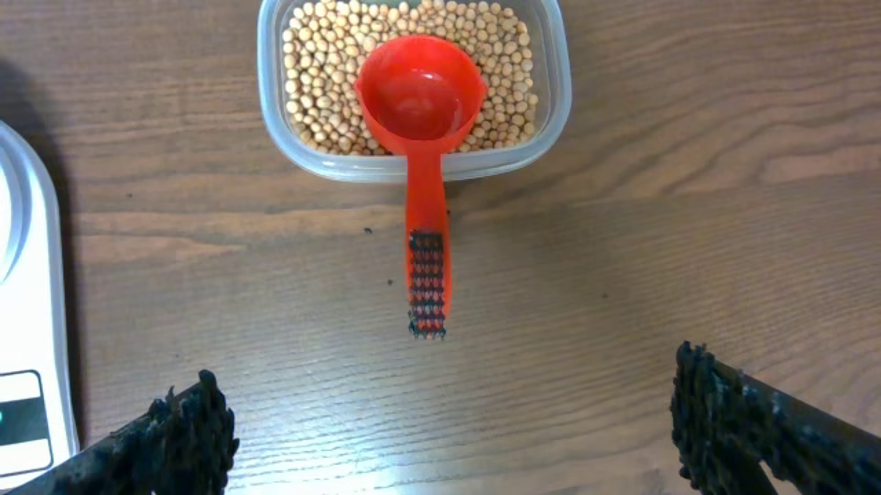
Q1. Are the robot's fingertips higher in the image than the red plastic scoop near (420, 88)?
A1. No.

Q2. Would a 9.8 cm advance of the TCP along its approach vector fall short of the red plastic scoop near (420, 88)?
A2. Yes.

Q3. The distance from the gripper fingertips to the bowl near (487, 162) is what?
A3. 15.5 cm.

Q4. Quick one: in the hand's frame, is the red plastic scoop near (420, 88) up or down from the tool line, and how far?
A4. 4.8 cm up.

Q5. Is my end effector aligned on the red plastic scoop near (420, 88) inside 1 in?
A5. No.

